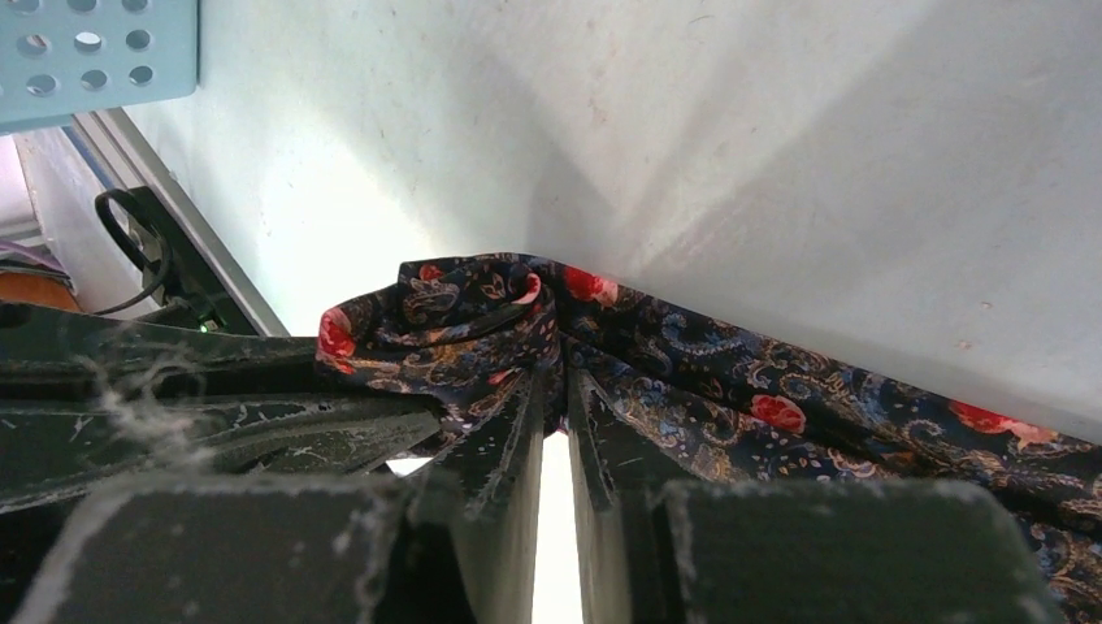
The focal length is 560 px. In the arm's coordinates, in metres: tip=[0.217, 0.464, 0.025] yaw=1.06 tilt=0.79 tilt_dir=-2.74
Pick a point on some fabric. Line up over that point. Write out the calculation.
Fabric: pixel (747, 406)
Spot straight below the gripper: (586, 357)
Offset right in the image: about 0.048 m
Offset up in the image: about 0.006 m (measured parallel to the ground, though from here the point appears below the landing spot)
Image right, in the arm's axes = (cos(yaw), sin(yaw)) = (cos(1.06), sin(1.06)) = (0.489, 0.872)
Image up, in the arm's axes = (-sin(yaw), cos(yaw)) = (-0.872, 0.489)
Move = offset right * image right + offset up * image up = 0.048 * (0.489, 0.872) + 0.006 * (-0.872, 0.489) = (0.018, 0.045) m
Goal = tip + move = (0.217, 0.464) + (0.018, 0.045) = (0.235, 0.509) m
Distance to move = sqrt(0.018^2 + 0.045^2) = 0.048 m
Lined up already (within 0.02 m)? 0.048 >= 0.02, so no
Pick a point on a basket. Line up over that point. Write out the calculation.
Basket: pixel (98, 55)
Spot straight below the gripper: (586, 357)
Offset right in the image: about -0.183 m
Offset up in the image: about 0.081 m
Image right, in the arm's axes = (cos(yaw), sin(yaw)) = (cos(1.06), sin(1.06)) = (0.489, 0.872)
Image up, in the arm's axes = (-sin(yaw), cos(yaw)) = (-0.872, 0.489)
Move = offset right * image right + offset up * image up = -0.183 * (0.489, 0.872) + 0.081 * (-0.872, 0.489) = (-0.160, -0.120) m
Goal = tip + move = (0.217, 0.464) + (-0.160, -0.120) = (0.057, 0.344) m
Distance to move = sqrt((-0.160)^2 + (-0.120)^2) = 0.200 m
Lined up already (within 0.02 m)? 0.200 >= 0.02, so no
